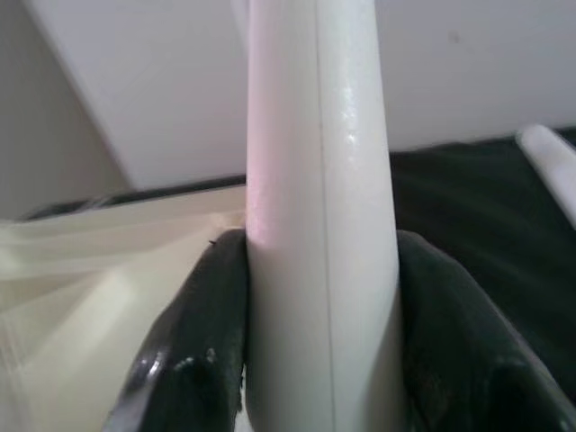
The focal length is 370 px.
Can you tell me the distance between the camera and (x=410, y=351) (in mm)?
68

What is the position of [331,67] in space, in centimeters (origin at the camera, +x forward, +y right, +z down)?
(7.7, 0.9, -3.1)

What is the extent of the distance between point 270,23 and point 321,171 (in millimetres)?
36

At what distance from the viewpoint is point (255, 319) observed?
0.243 ft

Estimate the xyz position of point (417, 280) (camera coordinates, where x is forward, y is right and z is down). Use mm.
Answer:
(69, 24, 12)

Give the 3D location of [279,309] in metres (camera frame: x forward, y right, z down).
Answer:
(0.070, -0.002, 0.018)

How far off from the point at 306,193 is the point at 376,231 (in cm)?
1.6

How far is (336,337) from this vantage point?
0.217 feet

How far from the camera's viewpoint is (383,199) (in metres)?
0.076

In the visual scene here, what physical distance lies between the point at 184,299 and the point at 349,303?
0.097 ft

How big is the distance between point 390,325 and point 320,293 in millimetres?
15

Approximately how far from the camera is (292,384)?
6.7cm

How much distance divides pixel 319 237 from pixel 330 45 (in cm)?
4.1

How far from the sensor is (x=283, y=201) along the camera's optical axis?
73 mm

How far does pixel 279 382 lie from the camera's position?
68 millimetres

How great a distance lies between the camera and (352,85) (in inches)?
3.05

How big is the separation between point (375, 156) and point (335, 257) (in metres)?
0.024

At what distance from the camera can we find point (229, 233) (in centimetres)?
8.4
